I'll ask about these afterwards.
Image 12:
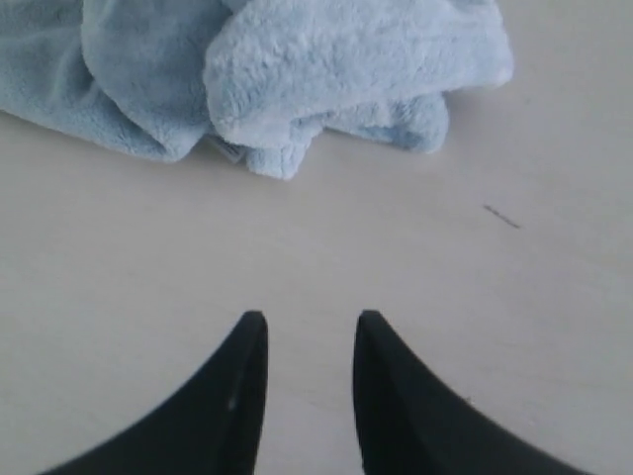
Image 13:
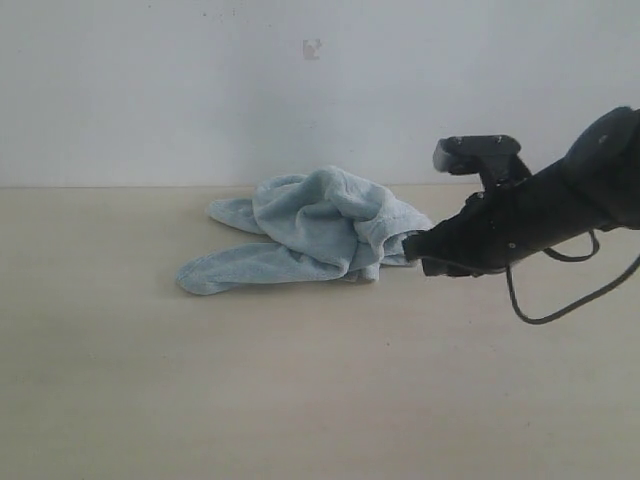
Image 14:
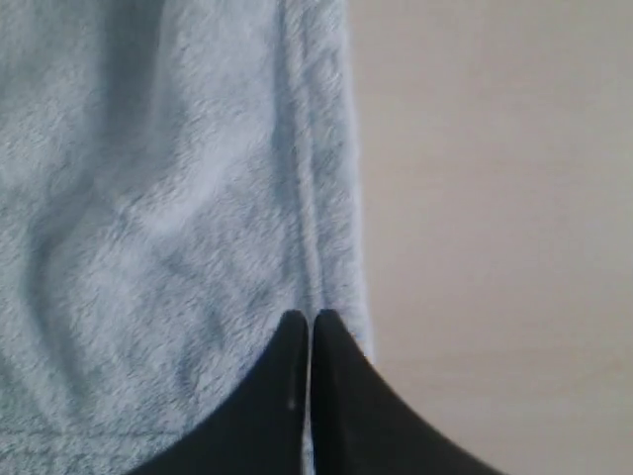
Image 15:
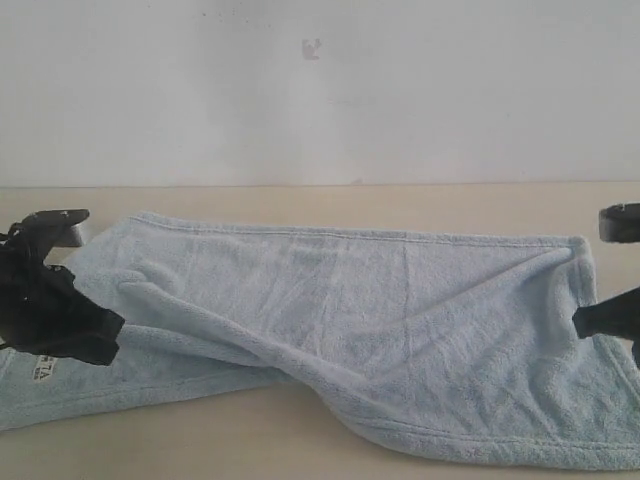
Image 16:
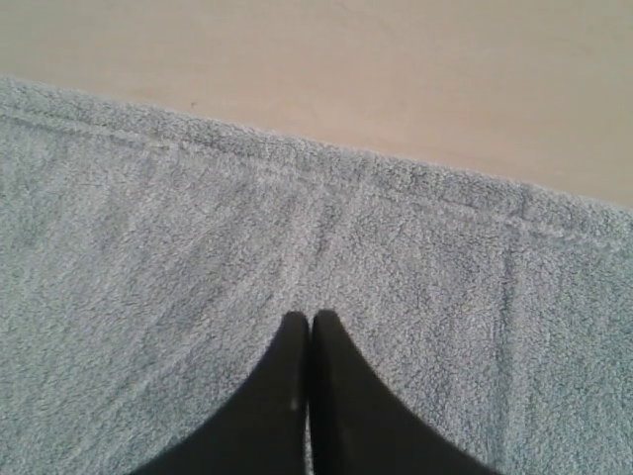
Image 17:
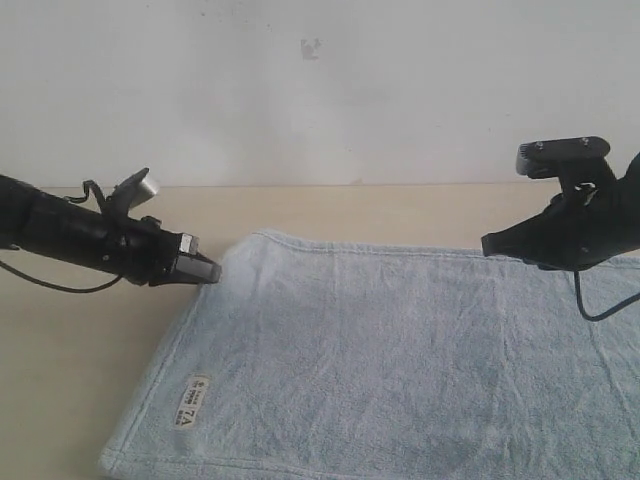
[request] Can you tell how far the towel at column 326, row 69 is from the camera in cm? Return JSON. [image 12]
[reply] {"answer_cm": 16.3}
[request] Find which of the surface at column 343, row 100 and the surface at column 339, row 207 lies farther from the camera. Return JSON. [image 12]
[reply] {"answer": "surface at column 339, row 207"}
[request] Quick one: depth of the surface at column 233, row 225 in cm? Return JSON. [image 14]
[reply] {"answer_cm": 18.6}
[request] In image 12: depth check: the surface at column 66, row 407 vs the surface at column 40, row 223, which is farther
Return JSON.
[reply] {"answer": "surface at column 40, row 223"}
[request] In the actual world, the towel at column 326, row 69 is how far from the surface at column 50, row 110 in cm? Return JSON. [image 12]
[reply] {"answer_cm": 14.9}
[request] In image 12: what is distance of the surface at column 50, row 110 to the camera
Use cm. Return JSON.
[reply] {"answer_cm": 23.5}
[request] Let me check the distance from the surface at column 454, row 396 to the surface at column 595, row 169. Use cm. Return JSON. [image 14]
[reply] {"answer_cm": 11.0}
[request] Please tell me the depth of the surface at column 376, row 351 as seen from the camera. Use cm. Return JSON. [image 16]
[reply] {"answer_cm": 19.5}
